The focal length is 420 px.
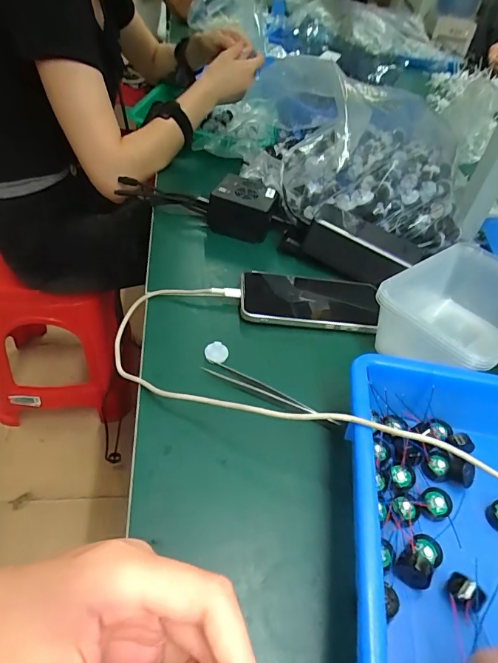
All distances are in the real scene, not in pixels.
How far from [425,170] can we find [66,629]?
22.96 inches

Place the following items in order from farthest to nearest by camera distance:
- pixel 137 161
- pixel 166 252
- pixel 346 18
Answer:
1. pixel 346 18
2. pixel 137 161
3. pixel 166 252

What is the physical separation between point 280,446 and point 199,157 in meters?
0.531

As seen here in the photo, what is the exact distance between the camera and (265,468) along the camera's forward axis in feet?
1.046

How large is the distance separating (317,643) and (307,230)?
41.4cm

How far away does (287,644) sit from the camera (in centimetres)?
24.2

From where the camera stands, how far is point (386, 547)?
272 mm

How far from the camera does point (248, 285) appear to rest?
1.517ft

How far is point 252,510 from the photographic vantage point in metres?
0.299

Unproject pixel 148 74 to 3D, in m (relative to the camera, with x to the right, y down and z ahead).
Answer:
(-0.217, -0.553, 0.911)

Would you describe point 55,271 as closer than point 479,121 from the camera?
Yes

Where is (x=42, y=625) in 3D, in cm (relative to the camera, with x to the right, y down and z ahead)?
(-6.9, 9.9, 14.2)

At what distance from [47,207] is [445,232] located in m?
0.626

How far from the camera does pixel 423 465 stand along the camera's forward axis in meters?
0.326

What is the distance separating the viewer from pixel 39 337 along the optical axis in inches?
52.97

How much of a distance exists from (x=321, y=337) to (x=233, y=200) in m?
0.214

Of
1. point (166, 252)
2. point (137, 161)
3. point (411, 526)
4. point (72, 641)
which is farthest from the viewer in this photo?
point (137, 161)

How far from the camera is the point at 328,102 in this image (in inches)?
26.47

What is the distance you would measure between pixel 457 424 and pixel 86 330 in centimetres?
79.7

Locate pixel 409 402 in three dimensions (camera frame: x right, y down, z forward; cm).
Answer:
(12.9, 5.7, 34.0)

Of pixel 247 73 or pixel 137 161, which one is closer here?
pixel 137 161

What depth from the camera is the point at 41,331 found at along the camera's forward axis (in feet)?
4.395

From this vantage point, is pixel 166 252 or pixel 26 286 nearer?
pixel 166 252
